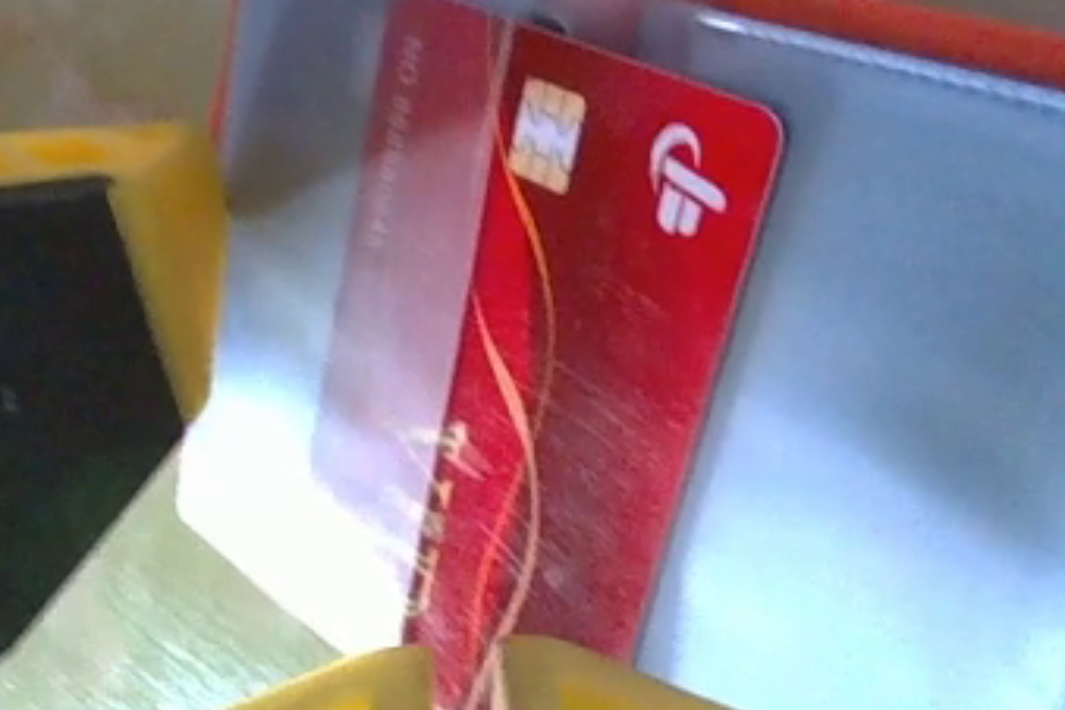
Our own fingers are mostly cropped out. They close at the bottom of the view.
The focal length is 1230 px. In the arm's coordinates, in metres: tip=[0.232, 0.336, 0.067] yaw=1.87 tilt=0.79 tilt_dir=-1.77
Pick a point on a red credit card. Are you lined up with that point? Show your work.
Red credit card: at (576, 347)
Spot straight below the gripper: (767, 530)
Error right in the picture ≈ -0.024 m
Error up in the picture ≈ 0.017 m
Picture right, in the arm's axes = (cos(yaw), sin(yaw)) = (cos(1.87), sin(1.87)) = (-0.295, 0.956)
Picture up, in the arm's axes = (-sin(yaw), cos(yaw)) = (-0.956, -0.295)
Move = error right × picture right + error up × picture up = -0.024 × (-0.295, 0.956) + 0.017 × (-0.956, -0.295) = (-0.009, -0.028) m
Goal = tip + move = (0.232, 0.336) + (-0.009, -0.028) = (0.223, 0.308) m
Distance to move = √((-0.009)² + (-0.028)²) = 0.029 m
Lined up (within 0.02 m)? 0.029 ≥ 0.02, so no
